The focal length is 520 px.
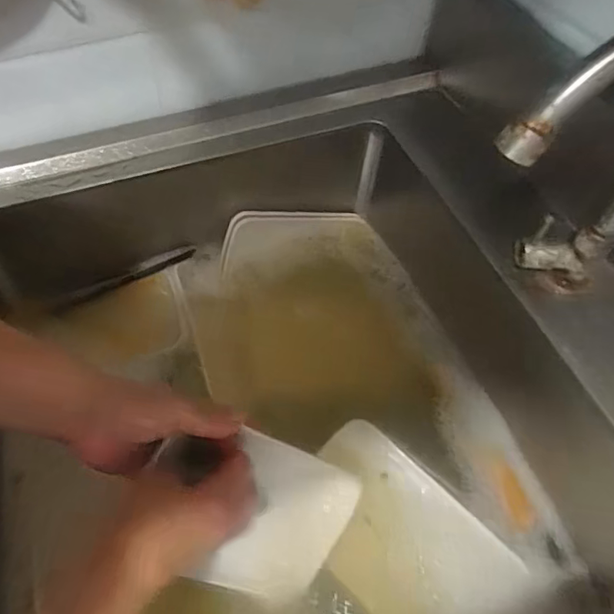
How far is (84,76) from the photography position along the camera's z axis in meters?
0.505

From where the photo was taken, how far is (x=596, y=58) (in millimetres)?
257

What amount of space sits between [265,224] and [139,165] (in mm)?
198

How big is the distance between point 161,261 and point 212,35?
0.993 feet

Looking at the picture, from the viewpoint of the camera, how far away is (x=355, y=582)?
21.49 inches

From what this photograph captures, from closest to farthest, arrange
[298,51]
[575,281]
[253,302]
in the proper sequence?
[575,281], [298,51], [253,302]

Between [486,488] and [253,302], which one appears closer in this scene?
[486,488]

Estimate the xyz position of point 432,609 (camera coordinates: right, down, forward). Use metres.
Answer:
(0.105, 0.263, 0.542)

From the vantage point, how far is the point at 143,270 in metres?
0.679

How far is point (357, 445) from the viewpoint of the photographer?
2.006 ft

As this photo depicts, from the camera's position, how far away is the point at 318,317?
67.2cm

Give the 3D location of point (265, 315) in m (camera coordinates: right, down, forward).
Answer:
(-0.058, 0.005, 0.676)

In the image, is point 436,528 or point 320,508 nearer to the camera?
point 320,508

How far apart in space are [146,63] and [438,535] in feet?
1.876

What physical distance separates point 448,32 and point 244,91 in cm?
26.1

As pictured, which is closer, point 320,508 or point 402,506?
point 320,508

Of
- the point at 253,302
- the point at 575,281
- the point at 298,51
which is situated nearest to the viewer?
the point at 575,281

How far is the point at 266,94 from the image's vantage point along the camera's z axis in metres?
0.615

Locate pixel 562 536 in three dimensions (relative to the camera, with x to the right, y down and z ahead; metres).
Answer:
(0.237, 0.210, 0.586)

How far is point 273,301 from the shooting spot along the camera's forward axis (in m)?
0.679

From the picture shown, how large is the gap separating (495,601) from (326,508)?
173 millimetres

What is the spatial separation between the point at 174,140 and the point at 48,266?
0.232m

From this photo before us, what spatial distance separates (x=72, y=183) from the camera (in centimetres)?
52.2
